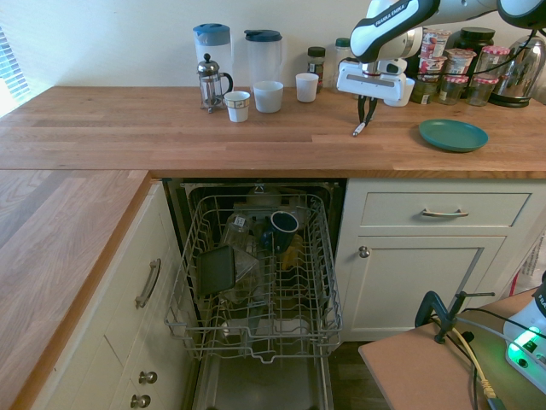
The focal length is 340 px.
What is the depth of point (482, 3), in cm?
59.3
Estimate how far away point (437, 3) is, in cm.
62.8
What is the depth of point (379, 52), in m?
0.793
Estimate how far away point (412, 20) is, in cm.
67.0
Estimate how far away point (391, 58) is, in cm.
83.4
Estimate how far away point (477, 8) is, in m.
0.605
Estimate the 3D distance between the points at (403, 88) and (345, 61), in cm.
18.7
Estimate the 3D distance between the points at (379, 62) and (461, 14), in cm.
29.6
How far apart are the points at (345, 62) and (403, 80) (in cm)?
17.8
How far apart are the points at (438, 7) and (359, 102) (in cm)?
41.1
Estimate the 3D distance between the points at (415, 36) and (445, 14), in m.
0.172
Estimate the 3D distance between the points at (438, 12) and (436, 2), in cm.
1.8
